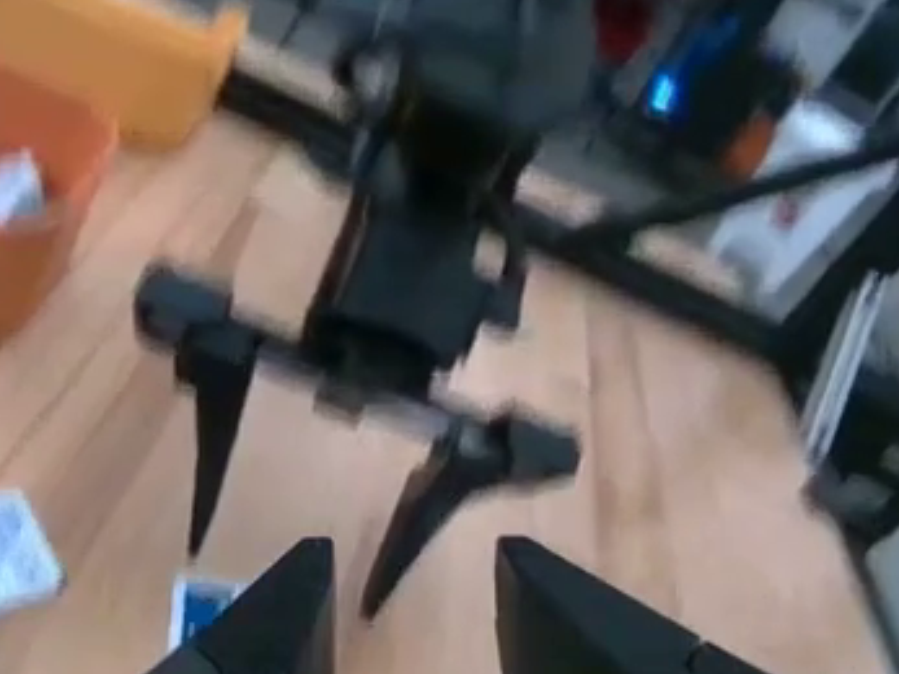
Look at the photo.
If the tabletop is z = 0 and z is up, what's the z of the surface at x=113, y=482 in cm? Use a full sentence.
Relative to the tabletop, the height of the surface at x=113, y=482 is 0 centimeters.

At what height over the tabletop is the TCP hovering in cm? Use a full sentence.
The fingertips are 21 centimeters off the tabletop.

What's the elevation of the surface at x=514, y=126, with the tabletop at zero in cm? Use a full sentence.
Relative to the tabletop, the height of the surface at x=514, y=126 is 21 centimeters.

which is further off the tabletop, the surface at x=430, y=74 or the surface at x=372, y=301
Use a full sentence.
The one that's higher is the surface at x=430, y=74.

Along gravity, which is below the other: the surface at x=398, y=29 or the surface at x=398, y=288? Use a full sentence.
The one that's lower is the surface at x=398, y=288.

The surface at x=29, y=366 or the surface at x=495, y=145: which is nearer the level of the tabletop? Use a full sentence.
Of the surface at x=29, y=366 and the surface at x=495, y=145, the surface at x=29, y=366 is lower.

